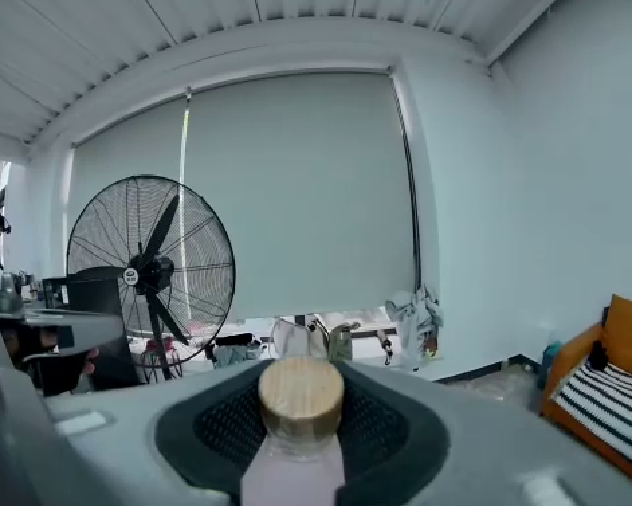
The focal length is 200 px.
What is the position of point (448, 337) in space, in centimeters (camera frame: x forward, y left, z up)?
(118.4, -90.9, -56.4)

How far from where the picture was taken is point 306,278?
1.388 m

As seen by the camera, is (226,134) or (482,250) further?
(226,134)

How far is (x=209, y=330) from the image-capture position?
2.310 feet

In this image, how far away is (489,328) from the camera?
1.195 m

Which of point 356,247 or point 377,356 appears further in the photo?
point 356,247

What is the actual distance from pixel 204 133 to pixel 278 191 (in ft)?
2.567

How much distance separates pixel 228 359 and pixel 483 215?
1933mm

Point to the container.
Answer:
(295, 479)

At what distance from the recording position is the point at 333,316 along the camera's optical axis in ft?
5.031

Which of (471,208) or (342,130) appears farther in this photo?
(342,130)

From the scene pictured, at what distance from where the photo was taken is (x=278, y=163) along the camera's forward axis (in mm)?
1362

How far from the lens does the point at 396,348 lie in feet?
3.991

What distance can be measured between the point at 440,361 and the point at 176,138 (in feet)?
8.565

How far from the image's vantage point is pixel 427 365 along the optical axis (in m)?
1.183

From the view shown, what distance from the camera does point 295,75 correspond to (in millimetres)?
1343

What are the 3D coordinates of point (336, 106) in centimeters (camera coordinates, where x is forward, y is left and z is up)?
(136.8, -16.2, 111.6)

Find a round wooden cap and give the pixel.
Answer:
[301, 396]

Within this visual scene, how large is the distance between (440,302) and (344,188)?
1.001 m
